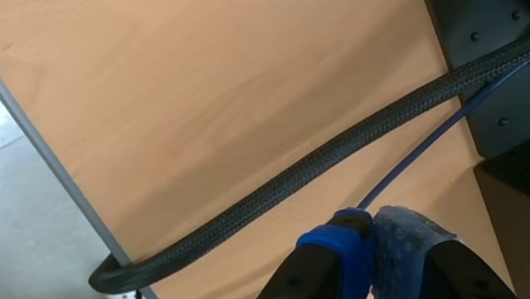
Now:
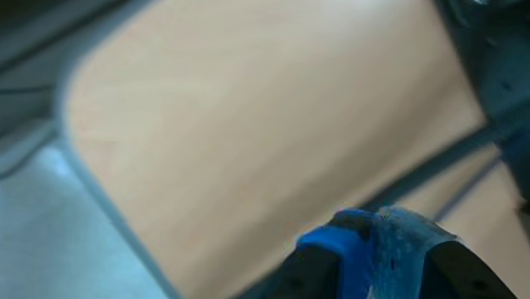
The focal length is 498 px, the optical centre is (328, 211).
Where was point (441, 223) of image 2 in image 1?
[397, 178]
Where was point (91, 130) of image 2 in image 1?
[16, 52]
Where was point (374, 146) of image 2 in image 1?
[331, 92]
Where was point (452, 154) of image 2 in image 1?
[412, 104]
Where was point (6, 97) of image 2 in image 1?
out of view
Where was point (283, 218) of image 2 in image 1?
[231, 164]
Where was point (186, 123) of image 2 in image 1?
[126, 52]
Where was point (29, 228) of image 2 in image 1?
out of view
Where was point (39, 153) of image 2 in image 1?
out of view
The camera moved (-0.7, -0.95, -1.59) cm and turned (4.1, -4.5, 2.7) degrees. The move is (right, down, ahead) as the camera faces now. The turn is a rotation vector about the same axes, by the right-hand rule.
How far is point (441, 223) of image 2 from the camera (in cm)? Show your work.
In image 1: (397, 178)
Lens distortion: small
Without the rotation = (397, 178) rotated by (-4.1, 4.5, -2.7) degrees = (436, 209)
Parallax in y = 209 - 223 = -14 px
Pixels from centre = 209 - 211 = -2 px
Depth = (focal length * move down - pixels from centre * move ahead) / parallax = (498 * (-0.95) - (-2) * (-1.59)) / (-14) = (-473.1 - 3.18) / (-14) = -476.28 / (-14) = 34.0 cm
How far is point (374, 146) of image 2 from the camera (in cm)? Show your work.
In image 1: (331, 92)
Lens distortion: small
Without the rotation = (331, 92) rotated by (-4.1, 4.5, -2.7) degrees = (365, 128)
Parallax in y = 128 - 146 = -18 px
Pixels from centre = 128 - 211 = -83 px
Depth = (focal length * move down - pixels from centre * move ahead) / parallax = (498 * (-0.95) - (-83) * (-1.59)) / (-18) = (-473.1 - 131.97) / (-18) = -605.07 / (-18) = 33.6 cm
